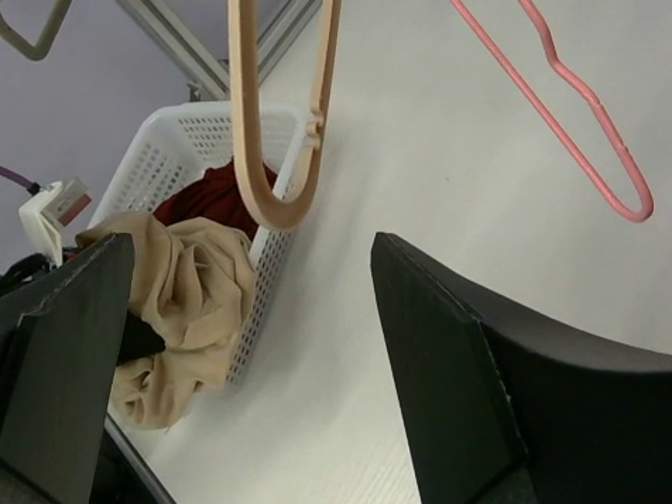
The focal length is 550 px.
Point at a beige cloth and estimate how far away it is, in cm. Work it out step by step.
Position in the image: (192, 278)
Edges: (158, 222), (194, 392)
Apparent size = √((194 - 158)² + (392 - 222)²) = 174 px
Actual size ≈ 15.6 cm
Distance from the camera = focal length × actual size / apparent size = 550 × 15.6 / 174 = 49.3 cm
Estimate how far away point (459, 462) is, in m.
0.088
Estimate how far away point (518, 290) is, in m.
0.491
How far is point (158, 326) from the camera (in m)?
0.467
